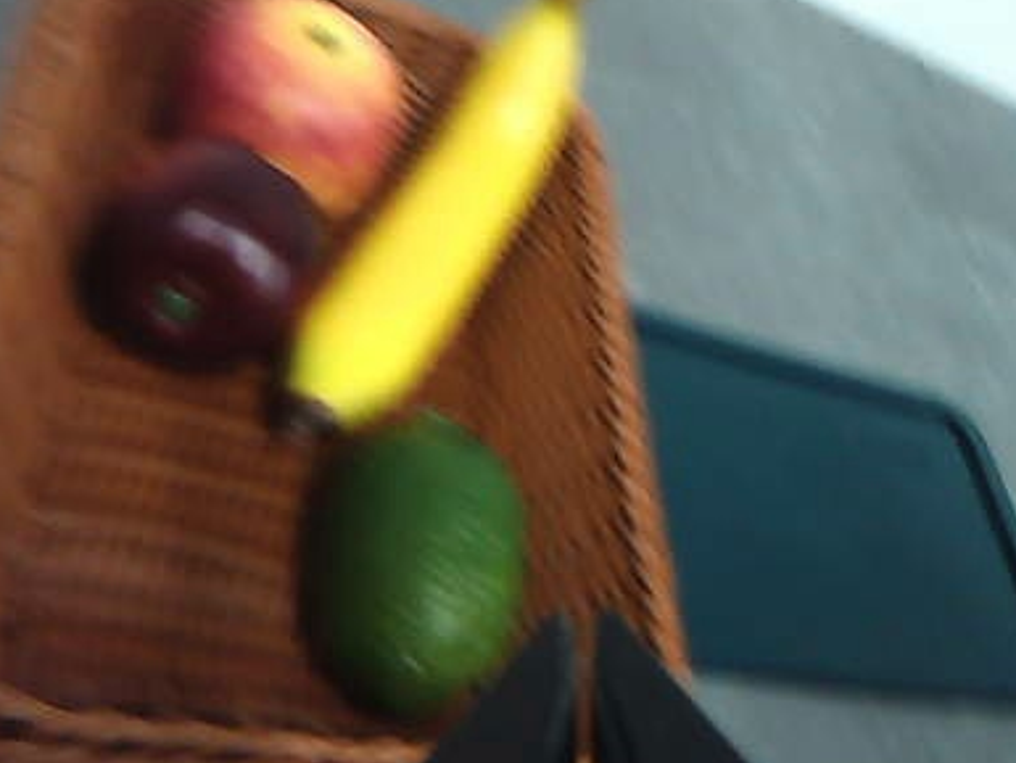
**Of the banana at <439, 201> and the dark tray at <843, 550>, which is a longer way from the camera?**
The dark tray.

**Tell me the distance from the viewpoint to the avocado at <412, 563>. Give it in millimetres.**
About 299 mm.

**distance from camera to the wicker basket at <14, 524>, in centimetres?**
About 29.5 cm.

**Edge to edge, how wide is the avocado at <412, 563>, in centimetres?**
About 6.0 cm.

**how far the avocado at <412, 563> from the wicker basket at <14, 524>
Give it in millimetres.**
About 98 mm.

